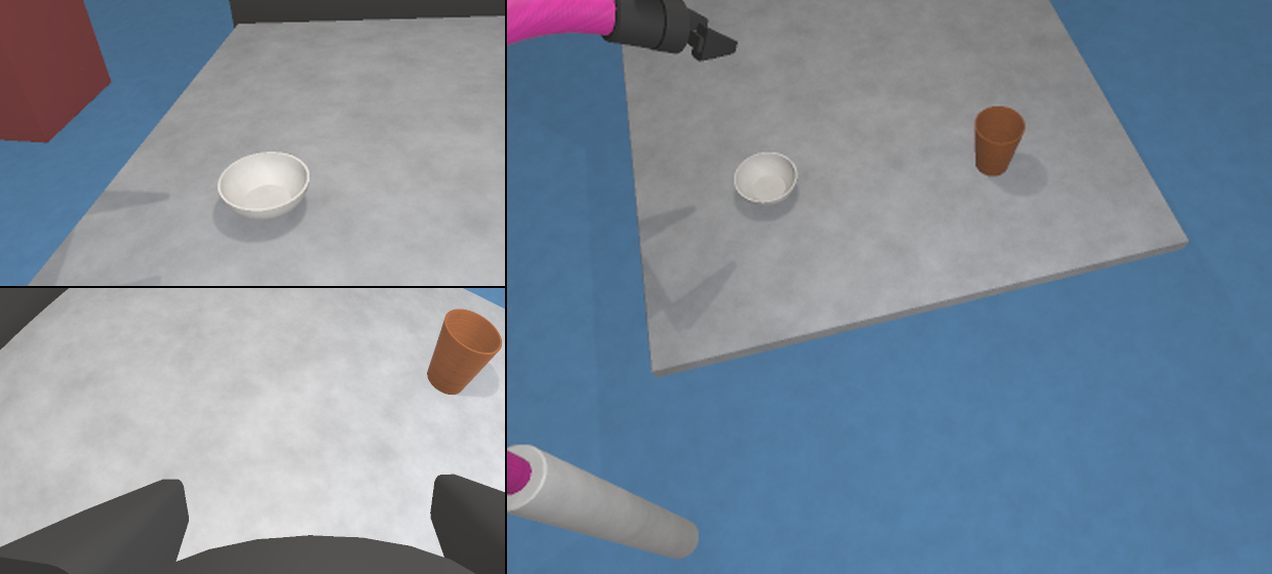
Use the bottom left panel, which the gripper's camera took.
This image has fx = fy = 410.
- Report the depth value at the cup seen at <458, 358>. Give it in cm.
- 46.4cm
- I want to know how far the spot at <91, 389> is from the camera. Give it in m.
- 0.516m
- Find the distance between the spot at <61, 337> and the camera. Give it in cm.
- 56.7cm
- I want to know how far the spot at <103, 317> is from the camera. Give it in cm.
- 59.1cm
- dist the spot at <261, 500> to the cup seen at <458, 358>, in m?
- 0.299m
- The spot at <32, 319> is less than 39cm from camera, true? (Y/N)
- N
